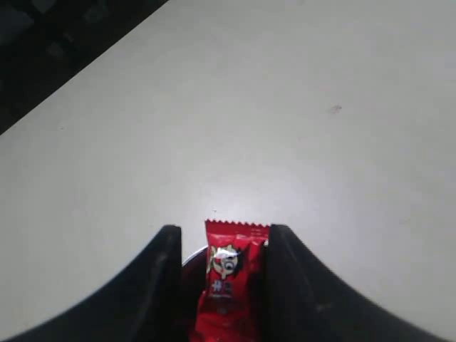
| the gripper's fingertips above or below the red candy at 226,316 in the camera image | above |
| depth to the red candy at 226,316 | 11 cm |
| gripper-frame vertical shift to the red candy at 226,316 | down: 1 cm |
